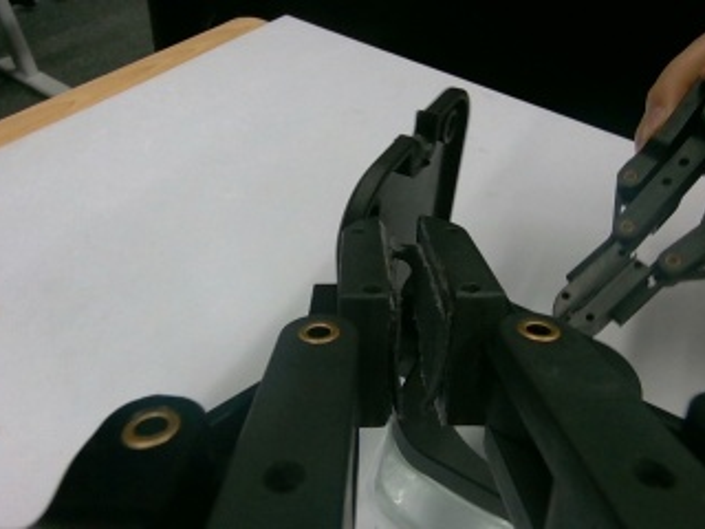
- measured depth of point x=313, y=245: 0.313 meters.
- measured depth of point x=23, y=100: 2.002 meters.
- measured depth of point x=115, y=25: 2.513 meters.
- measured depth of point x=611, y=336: 0.291 meters.
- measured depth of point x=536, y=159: 0.414 meters.
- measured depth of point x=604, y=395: 0.061 meters.
